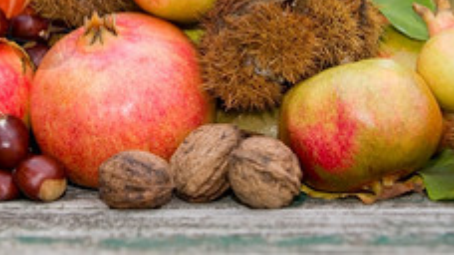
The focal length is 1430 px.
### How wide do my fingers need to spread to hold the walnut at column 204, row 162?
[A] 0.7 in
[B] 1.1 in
B

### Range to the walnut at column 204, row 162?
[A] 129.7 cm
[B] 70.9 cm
B

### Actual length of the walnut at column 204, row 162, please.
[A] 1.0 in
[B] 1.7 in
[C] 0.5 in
B

